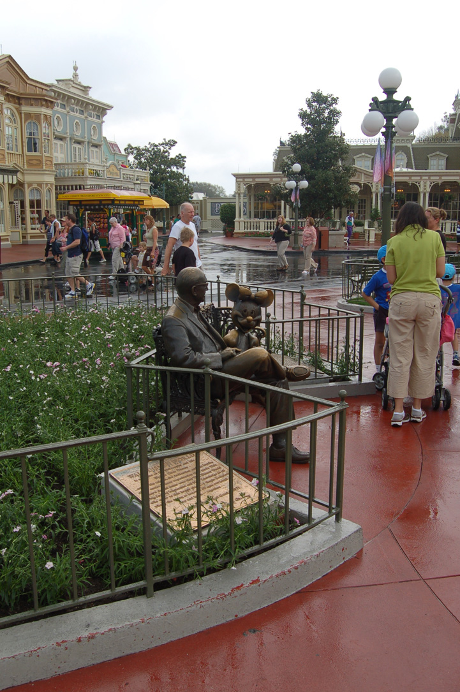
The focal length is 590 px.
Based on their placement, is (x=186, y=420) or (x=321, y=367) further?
(x=321, y=367)

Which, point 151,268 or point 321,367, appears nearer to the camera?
point 321,367

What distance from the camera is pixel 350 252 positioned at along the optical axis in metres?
30.6

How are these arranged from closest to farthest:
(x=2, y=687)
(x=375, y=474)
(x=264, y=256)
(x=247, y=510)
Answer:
(x=2, y=687) → (x=247, y=510) → (x=375, y=474) → (x=264, y=256)

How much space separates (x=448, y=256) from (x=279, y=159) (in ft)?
163

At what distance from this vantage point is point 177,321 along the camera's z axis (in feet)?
14.1

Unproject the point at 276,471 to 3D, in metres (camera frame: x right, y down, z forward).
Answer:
(0.35, 0.93, 4.49)

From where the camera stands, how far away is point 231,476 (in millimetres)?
2937

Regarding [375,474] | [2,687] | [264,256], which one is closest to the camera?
[2,687]

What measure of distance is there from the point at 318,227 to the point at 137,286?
27.1 metres

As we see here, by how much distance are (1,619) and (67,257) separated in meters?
10.9

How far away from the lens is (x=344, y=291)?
13.6 metres

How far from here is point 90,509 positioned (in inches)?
131

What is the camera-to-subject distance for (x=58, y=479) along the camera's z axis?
12.9ft

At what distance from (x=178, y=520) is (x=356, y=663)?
40.7 inches

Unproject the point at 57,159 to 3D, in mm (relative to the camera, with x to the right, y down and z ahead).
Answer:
(-13532, -14640, 45880)

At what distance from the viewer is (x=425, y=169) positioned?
5698 centimetres

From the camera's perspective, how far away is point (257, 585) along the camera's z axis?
117 inches

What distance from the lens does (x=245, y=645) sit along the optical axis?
2.75m

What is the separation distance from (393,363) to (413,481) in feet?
4.15

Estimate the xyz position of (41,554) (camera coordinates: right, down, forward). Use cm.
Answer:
(-93, 102, 293)

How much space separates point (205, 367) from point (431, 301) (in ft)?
7.64

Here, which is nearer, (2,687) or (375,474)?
(2,687)
